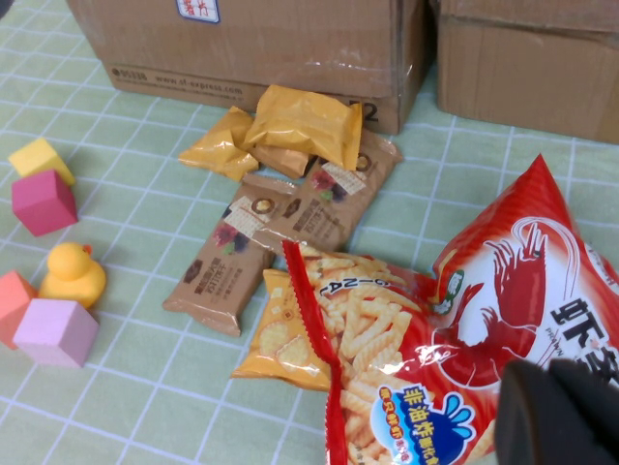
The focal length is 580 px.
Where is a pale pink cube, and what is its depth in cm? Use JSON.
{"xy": [56, 331], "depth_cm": 39.3}
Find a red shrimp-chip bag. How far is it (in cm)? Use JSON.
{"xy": [418, 348], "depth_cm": 31.1}
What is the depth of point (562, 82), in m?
0.448
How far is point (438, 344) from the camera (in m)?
0.308
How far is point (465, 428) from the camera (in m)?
0.309
